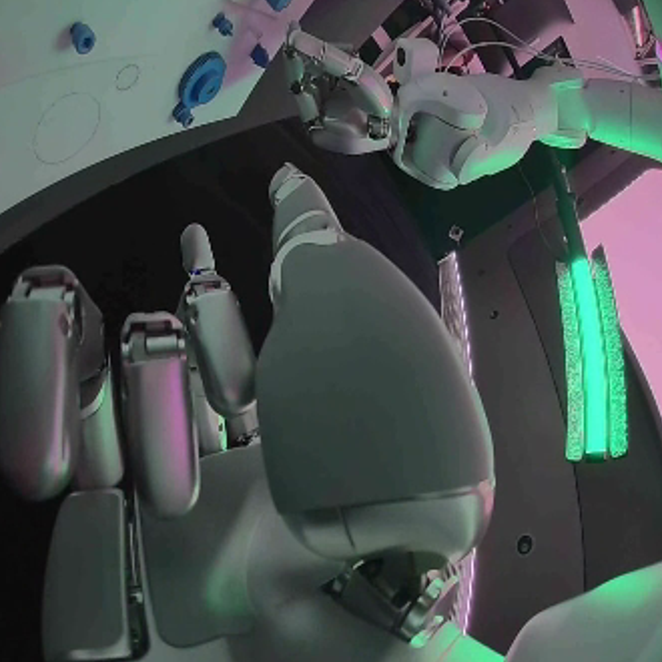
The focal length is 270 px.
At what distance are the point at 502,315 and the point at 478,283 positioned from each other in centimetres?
40.7

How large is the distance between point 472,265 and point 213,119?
232.4cm

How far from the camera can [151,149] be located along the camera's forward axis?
256 mm

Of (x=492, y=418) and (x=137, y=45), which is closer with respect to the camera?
(x=137, y=45)

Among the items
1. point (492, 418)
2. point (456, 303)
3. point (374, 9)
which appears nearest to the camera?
point (374, 9)

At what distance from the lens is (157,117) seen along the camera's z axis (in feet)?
0.689

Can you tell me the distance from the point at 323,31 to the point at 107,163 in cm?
39.5

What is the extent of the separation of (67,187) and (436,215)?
267.9 centimetres

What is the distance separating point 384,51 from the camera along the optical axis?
3.968ft

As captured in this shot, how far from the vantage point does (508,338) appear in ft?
5.023

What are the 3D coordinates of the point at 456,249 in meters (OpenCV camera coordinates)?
(1.237, -0.589, 2.479)

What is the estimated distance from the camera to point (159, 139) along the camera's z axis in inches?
10.07

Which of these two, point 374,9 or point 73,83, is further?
point 374,9

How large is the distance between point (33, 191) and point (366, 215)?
1756mm

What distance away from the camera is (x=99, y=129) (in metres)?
0.149

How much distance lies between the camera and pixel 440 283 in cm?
238.2

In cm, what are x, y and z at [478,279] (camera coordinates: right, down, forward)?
(118.7, -28.9, 201.8)

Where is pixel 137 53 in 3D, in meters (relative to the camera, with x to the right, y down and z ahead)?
(-0.141, -0.171, 0.123)

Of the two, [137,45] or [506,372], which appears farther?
[506,372]

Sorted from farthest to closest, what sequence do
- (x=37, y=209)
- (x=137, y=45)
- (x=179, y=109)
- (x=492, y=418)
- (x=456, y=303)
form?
(x=456, y=303) → (x=492, y=418) → (x=179, y=109) → (x=37, y=209) → (x=137, y=45)

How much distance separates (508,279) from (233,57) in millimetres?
2078

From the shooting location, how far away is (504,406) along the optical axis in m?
1.334

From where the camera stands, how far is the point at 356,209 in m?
1.640
